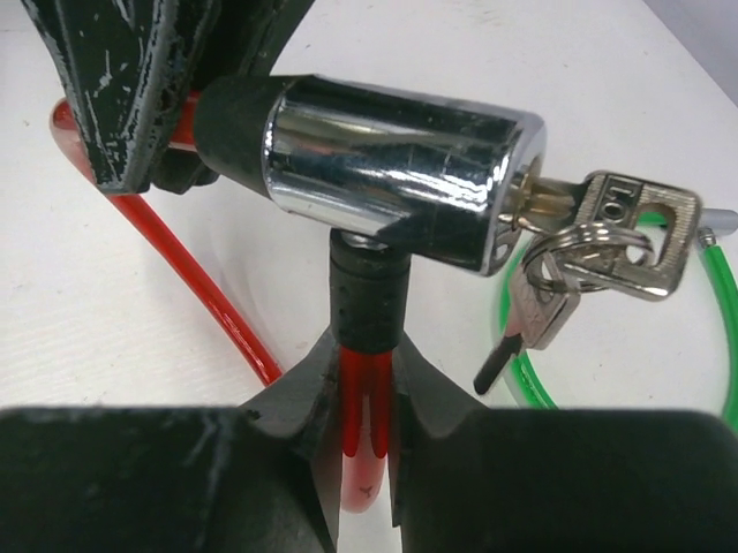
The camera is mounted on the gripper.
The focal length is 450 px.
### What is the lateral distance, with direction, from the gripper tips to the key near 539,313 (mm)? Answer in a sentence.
The horizontal offset in the image from the tool tip to the key near 539,313 is 32 millimetres right.

